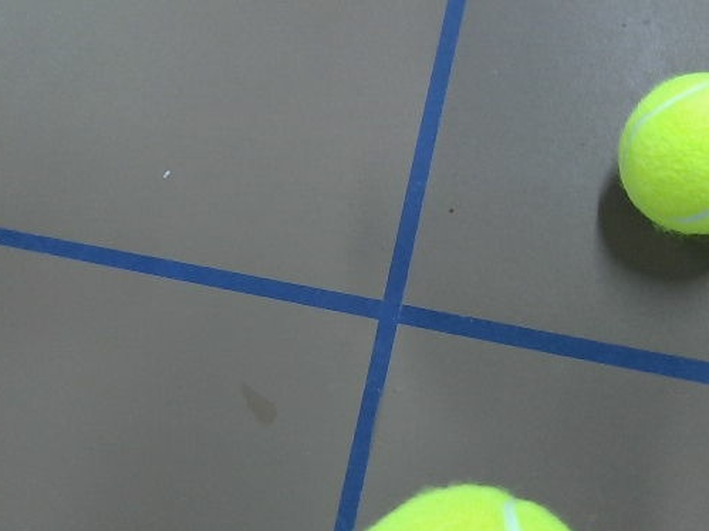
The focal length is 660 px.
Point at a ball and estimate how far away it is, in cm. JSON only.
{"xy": [705, 139], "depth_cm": 25.9}
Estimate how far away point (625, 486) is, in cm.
30.5
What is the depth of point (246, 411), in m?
0.346
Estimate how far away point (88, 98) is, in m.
0.397
